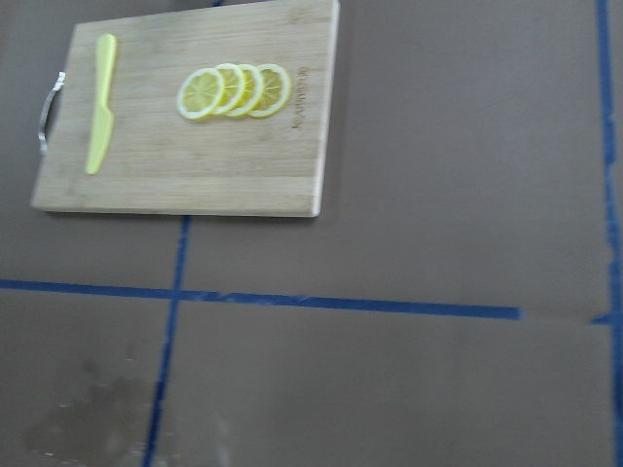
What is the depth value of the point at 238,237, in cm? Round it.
Around 46 centimeters.
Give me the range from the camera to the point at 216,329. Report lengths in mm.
Around 440 millimeters.
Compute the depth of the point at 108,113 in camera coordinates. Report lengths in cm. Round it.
Around 51 centimeters.
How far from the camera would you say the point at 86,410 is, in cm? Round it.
Around 45 centimeters.
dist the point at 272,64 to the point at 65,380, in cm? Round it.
Around 39 centimeters.
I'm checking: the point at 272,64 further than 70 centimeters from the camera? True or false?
False.
